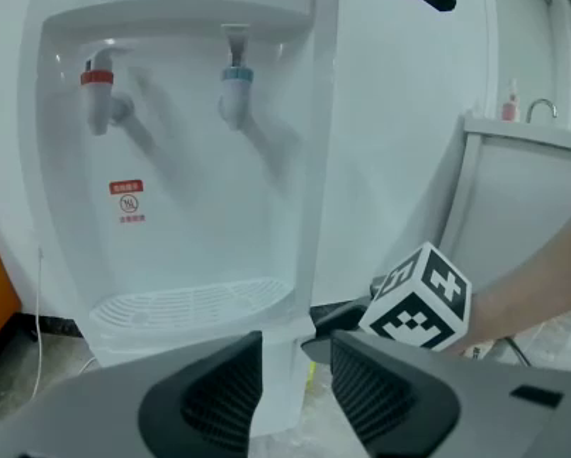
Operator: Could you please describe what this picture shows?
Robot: A gripper with dark ridged fingers is in front of a white water dispenser with two taps, while an arm reaches in from the right beside a cube printed with black and white markers.
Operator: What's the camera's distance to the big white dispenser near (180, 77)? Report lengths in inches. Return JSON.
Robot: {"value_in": 6.3}
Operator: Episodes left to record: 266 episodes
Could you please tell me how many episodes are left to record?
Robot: There are 266 episodes left to record.
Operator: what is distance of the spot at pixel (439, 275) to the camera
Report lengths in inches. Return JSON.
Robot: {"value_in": 6.0}
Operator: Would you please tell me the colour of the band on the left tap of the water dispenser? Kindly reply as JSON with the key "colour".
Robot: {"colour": "red"}
